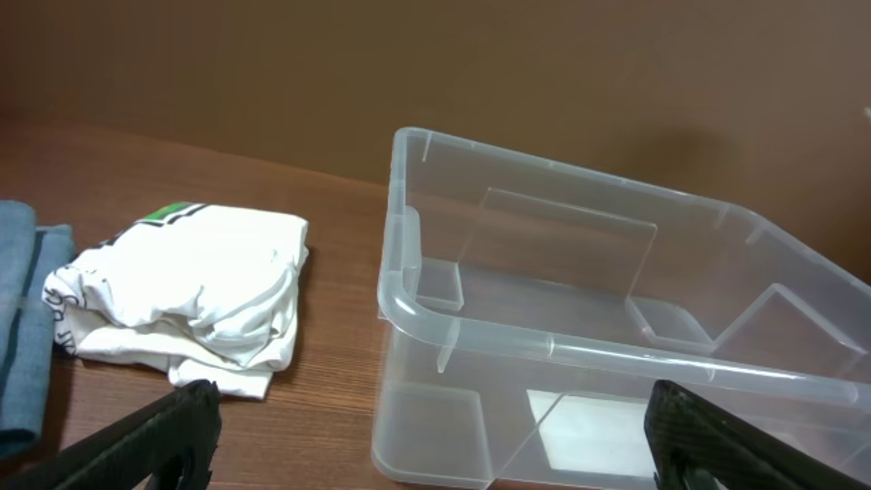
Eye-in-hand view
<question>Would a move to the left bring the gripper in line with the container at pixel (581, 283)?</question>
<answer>nope</answer>
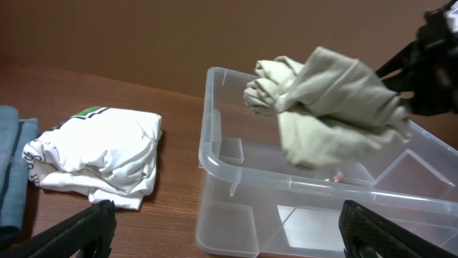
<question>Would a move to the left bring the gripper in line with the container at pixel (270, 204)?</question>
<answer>nope</answer>
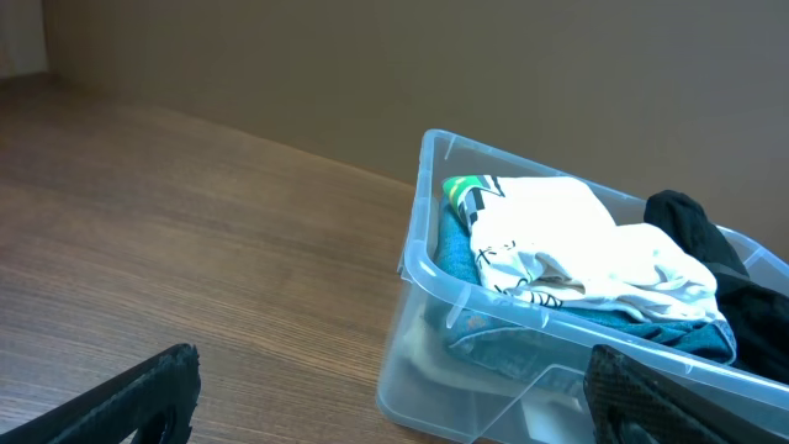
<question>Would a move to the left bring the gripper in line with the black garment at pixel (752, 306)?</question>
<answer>nope</answer>
